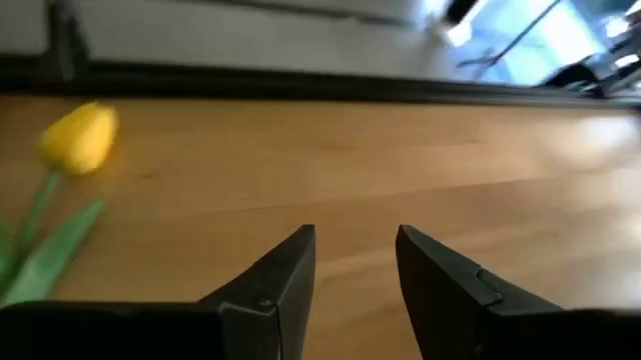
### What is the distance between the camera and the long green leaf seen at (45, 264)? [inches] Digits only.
6.8

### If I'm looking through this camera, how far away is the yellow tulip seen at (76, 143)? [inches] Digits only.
7.6

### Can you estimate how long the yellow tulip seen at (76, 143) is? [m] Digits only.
0.047

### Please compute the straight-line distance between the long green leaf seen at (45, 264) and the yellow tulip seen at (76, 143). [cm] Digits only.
7.1

